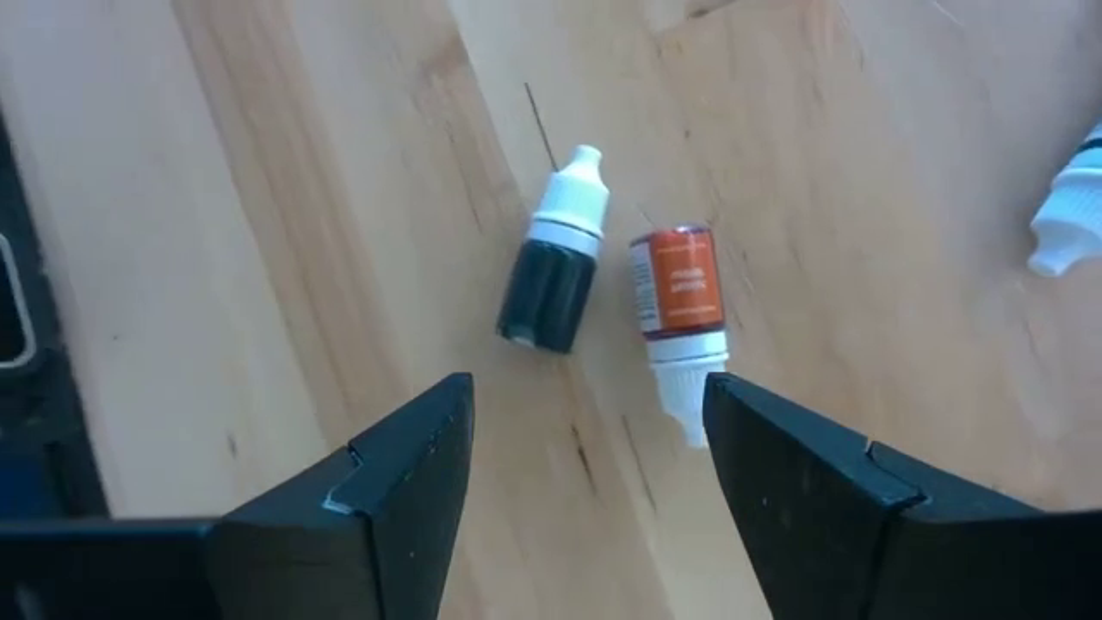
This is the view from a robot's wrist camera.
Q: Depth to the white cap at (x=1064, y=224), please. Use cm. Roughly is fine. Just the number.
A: 11
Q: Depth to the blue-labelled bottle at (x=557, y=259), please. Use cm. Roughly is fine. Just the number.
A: 13
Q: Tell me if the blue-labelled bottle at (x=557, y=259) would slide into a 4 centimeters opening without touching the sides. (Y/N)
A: Y
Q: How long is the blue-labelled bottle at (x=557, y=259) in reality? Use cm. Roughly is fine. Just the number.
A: 5
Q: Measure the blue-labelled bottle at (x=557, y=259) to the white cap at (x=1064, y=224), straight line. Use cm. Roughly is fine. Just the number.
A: 10
